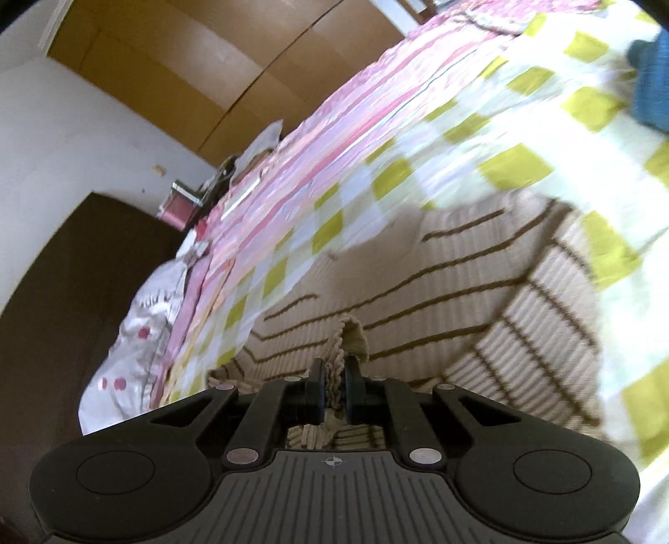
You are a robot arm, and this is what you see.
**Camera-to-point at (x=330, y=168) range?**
Looks like 22 in.

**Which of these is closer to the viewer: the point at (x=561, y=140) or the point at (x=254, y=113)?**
The point at (x=561, y=140) is closest.

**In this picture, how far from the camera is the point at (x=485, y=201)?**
The point at (x=485, y=201) sits about 9 in away.

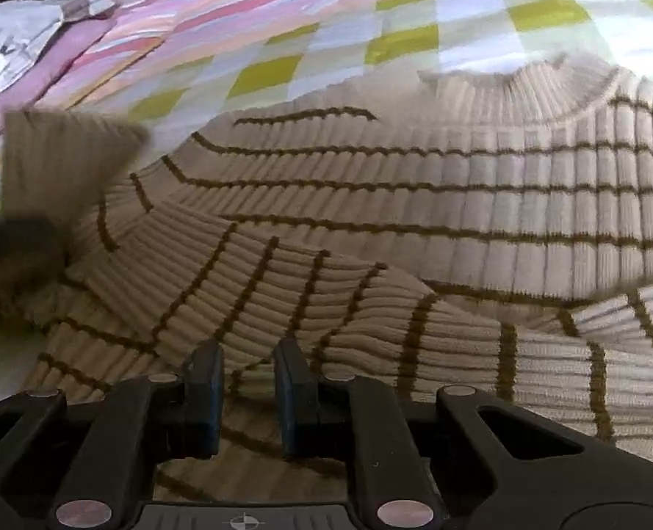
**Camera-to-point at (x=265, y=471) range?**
Looks like 7 in.

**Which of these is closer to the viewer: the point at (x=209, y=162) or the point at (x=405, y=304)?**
The point at (x=405, y=304) is closest.

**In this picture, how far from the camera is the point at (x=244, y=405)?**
The point at (x=244, y=405) sits about 8 in away.

